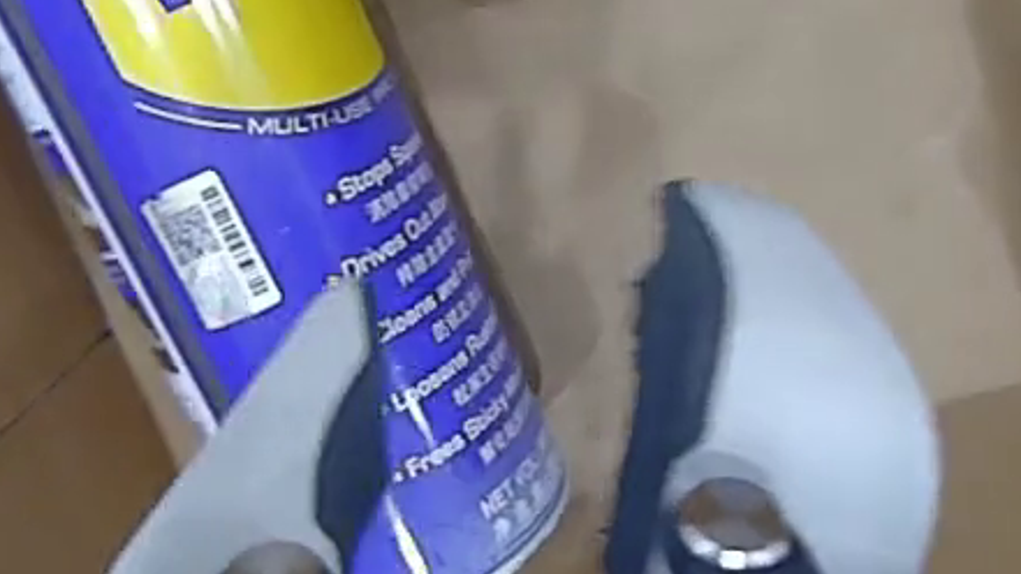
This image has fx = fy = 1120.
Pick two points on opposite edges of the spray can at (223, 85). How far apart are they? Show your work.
True size ≈ 6.1 cm
Edge pixels: (46, 174), (367, 14)
Apparent size = sqrt((367 - 46)^2 + (174 - 14)^2) = 359 px
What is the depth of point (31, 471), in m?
0.225
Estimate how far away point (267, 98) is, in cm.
18.1
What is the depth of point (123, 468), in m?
0.256
